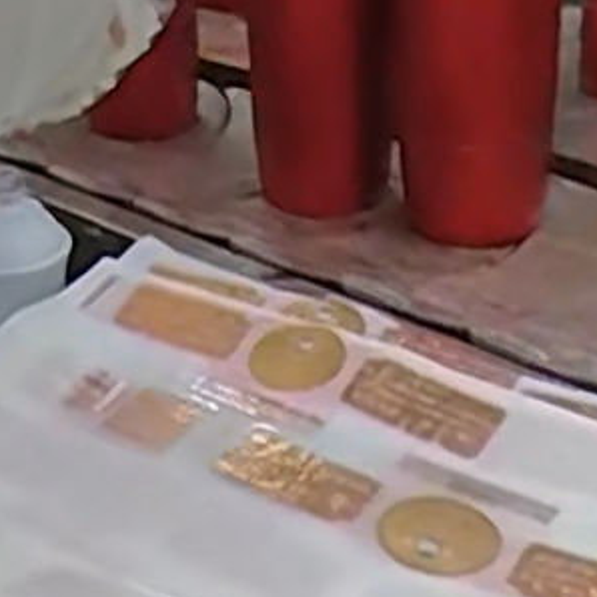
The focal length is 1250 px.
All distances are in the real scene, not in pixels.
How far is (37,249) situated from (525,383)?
0.730ft

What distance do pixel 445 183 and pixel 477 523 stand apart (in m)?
0.264

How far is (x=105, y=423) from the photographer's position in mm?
502

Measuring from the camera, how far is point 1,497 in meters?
0.454

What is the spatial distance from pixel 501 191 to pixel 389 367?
19.7 cm

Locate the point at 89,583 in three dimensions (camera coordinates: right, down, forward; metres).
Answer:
(-0.071, 0.096, 0.425)

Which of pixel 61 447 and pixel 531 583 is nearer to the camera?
pixel 531 583

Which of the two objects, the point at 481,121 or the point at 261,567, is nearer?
the point at 261,567

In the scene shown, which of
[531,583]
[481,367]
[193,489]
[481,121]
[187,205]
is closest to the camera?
[531,583]

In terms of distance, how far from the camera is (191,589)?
0.426 m

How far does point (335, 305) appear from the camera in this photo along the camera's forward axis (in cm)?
55.8

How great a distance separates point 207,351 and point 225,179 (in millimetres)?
253

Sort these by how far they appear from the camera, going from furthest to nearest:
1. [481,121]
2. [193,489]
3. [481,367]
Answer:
[481,121] > [481,367] > [193,489]

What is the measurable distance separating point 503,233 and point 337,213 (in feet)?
0.305

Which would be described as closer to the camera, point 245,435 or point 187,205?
point 245,435

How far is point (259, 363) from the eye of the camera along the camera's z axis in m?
0.530

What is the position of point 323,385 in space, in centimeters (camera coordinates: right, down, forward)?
(1.0, 3.5, 51.3)

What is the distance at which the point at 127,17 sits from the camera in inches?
22.64

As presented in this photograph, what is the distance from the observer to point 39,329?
0.542 m

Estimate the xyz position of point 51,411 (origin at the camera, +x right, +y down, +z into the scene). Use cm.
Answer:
(-10.0, 4.6, 50.2)

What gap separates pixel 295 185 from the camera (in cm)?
71.6

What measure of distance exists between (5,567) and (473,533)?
0.162 metres

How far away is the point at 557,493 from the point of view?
462 millimetres
